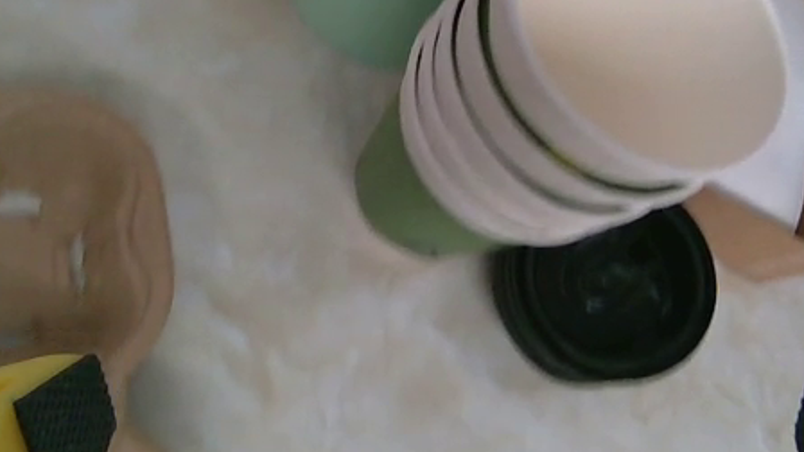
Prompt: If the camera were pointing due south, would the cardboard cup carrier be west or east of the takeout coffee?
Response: east

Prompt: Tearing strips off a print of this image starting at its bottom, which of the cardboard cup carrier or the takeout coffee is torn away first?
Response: the cardboard cup carrier

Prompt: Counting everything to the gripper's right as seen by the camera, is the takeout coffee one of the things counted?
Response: yes

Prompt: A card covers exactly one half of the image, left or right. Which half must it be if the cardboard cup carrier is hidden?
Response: left

